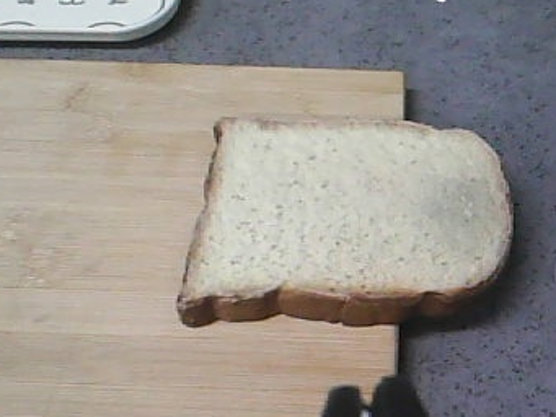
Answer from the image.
**Question:** What's the range from the camera to point (x=432, y=401), in meters?
**Answer:** The z-distance from the camera to point (x=432, y=401) is 0.323 m.

**Question:** What's the range from the camera to point (x=499, y=290), in meters?
**Answer:** The z-distance from the camera to point (x=499, y=290) is 0.356 m.

**Question:** What's the range from the camera to point (x=361, y=261), in meters?
**Answer:** The z-distance from the camera to point (x=361, y=261) is 0.333 m.

